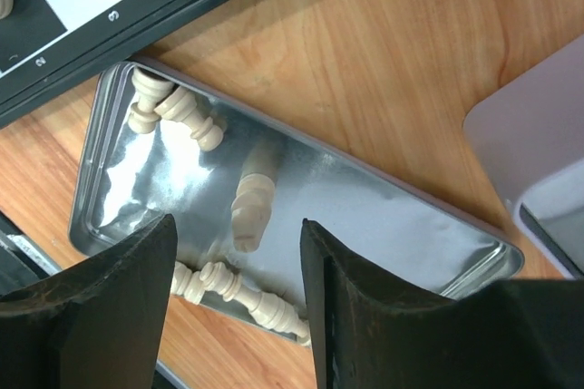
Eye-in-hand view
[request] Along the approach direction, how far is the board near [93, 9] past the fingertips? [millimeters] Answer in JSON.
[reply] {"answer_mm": 39}
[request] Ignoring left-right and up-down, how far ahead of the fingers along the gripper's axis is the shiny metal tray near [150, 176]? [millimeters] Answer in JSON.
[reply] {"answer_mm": 37}
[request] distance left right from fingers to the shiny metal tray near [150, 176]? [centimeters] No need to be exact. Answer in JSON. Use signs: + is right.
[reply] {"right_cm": -4}
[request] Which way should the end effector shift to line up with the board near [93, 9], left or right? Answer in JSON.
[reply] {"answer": "left"}
